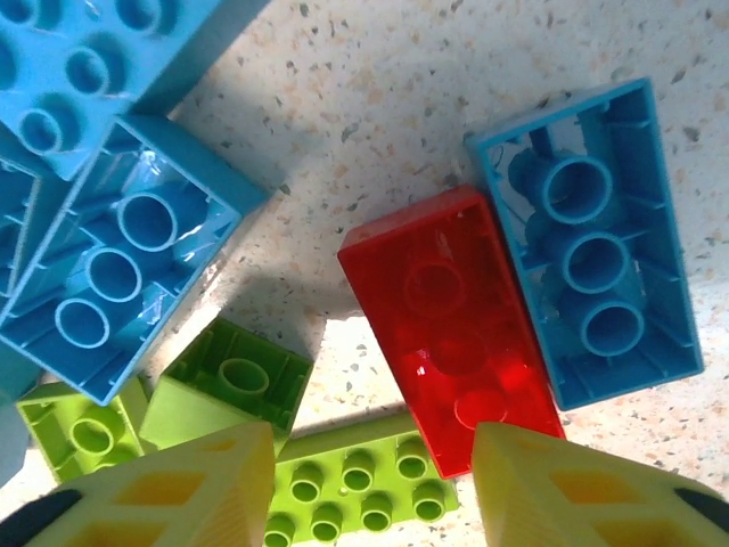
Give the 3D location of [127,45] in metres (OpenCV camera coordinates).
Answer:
(-0.046, -0.045, 0.086)

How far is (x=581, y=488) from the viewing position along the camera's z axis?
71mm

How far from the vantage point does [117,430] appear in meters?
0.13

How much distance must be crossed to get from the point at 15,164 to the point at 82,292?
3.1cm

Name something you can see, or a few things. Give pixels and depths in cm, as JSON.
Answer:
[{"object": "light blue lego", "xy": [592, 244], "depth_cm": 9.8}, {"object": "flat yellow-green lego", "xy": [362, 492], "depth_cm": 13.5}, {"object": "red lego", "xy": [450, 331], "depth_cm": 9.9}]

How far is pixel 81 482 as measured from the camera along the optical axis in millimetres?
66

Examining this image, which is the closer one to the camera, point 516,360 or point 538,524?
point 538,524

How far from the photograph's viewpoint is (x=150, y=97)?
93 millimetres

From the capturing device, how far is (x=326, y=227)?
0.12 m

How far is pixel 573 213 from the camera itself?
0.09 meters

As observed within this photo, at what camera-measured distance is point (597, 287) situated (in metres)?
0.09

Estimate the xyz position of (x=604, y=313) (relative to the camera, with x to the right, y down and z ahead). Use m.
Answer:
(0.055, 0.008, 0.103)

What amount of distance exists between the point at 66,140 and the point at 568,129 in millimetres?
108

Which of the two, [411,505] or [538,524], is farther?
[411,505]

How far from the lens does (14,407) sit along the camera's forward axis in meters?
0.13

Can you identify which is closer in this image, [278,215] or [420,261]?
[420,261]

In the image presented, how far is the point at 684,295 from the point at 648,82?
4.3cm

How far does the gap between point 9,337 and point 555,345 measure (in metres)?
0.13
